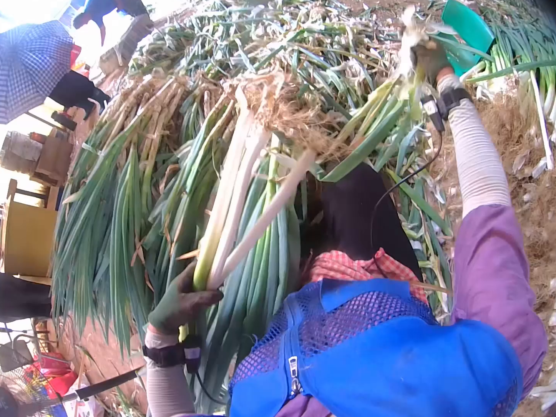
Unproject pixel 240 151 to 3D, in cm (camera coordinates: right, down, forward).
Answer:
(-5.8, -9.0, 36.3)

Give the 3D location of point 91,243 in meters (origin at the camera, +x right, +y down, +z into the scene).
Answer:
(-0.635, 0.113, 0.620)

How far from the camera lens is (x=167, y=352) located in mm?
304

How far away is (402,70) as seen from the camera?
363 mm

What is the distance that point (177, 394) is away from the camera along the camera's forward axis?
0.914 feet

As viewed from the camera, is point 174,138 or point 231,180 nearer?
point 231,180

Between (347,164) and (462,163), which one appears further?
(347,164)

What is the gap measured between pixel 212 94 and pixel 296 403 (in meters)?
1.073

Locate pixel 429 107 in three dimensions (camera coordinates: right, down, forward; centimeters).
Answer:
(28.3, -18.6, 34.1)

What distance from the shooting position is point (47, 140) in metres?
1.432

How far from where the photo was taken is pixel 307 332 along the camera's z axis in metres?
0.265

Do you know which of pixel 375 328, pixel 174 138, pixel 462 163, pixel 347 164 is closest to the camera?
pixel 375 328

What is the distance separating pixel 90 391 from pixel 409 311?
1.284 meters

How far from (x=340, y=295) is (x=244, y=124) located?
0.298 meters

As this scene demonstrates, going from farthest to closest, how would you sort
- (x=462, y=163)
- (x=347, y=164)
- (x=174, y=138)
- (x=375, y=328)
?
1. (x=174, y=138)
2. (x=347, y=164)
3. (x=462, y=163)
4. (x=375, y=328)

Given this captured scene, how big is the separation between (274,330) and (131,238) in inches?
21.98

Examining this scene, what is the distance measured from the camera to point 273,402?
17.6 cm

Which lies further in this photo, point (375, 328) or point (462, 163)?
point (462, 163)

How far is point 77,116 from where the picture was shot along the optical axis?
194.1 cm

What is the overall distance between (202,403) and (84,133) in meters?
2.764

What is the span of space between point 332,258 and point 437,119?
0.368m

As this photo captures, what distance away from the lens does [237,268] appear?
48.5 cm

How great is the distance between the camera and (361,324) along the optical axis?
232 mm
